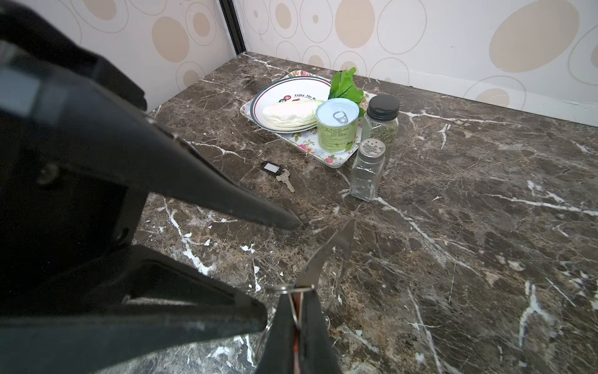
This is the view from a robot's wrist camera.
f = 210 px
the green can broader than 40mm yes
How far off is the white plate seen at <296, 88> from whoever took this picture? 520mm
Of the dark-lidded herb jar seen at <381, 123> and the floral tray, which one is farther from the camera? the floral tray
From this vantage point, how far off is the green can? 362mm
